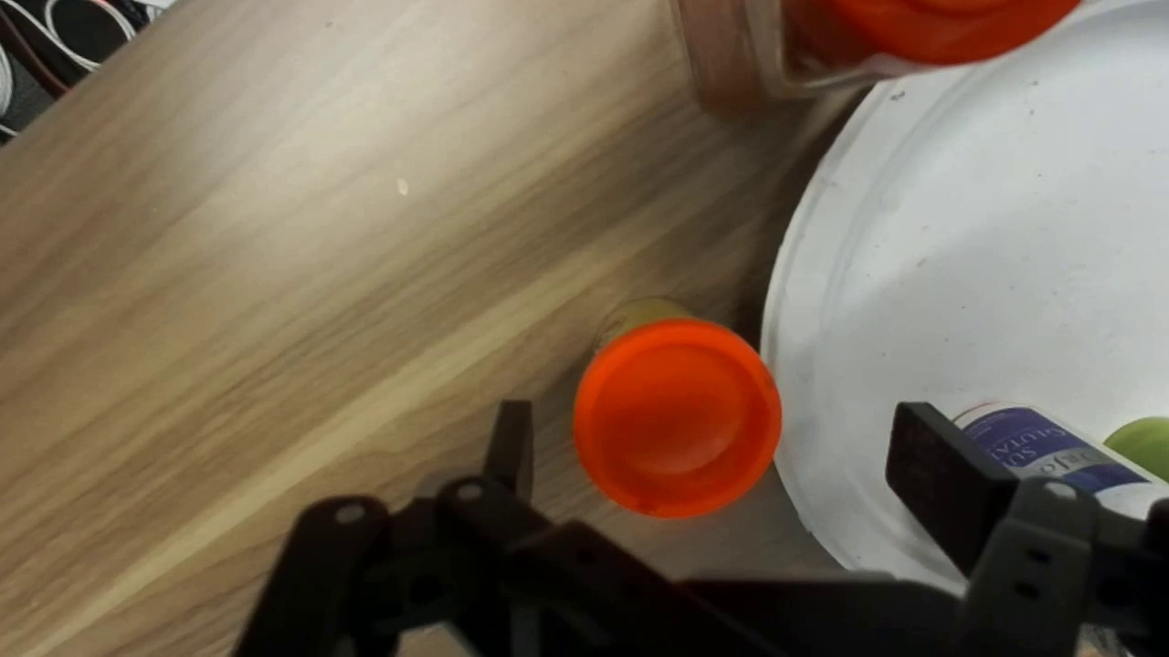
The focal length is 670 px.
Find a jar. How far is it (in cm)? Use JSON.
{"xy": [773, 48], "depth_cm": 11.4}
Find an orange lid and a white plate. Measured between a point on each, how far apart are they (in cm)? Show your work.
Orange lid: pixel (676, 425), depth ≈ 16.6 cm
White plate: pixel (968, 293), depth ≈ 21.0 cm
Difference across the image ≈ 10.3 cm
Depth difference = 21.0 - 16.6 = 4.4 cm
Distance = √(difference across the image² + depth difference²) = √(10.3² + 4.4²) = 11.2 cm
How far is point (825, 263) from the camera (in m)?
0.185
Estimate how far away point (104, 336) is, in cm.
20.9
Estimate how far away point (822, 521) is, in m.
0.214
